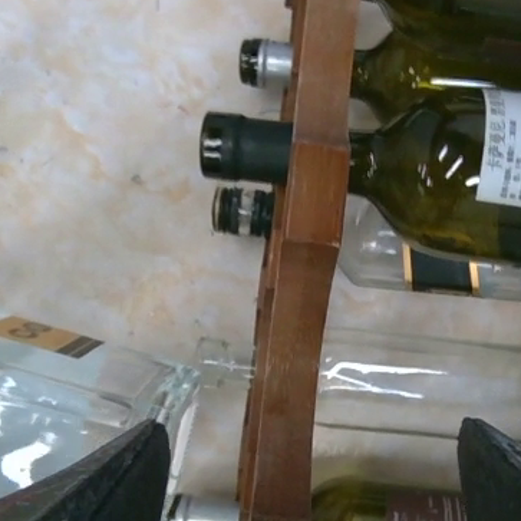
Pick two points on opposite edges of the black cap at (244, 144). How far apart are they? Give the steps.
True size ~ 2.5 cm
Edges: (241, 178), (247, 118)
Size in pixels = sqrt((247 - 241)**2 + (178 - 118)**2) = 60 px
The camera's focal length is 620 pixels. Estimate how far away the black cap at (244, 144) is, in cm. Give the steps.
Depth = focal length * true size / size in pixels = 620 * 2.5 / 60 = 25.8 cm
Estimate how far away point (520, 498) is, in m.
0.106
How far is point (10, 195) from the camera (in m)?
0.395
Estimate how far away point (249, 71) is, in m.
0.381
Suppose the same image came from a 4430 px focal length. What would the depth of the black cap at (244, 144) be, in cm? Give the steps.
Depth = focal length * true size / size in pixels = 4430 * 2.5 / 60 = 184.6 cm
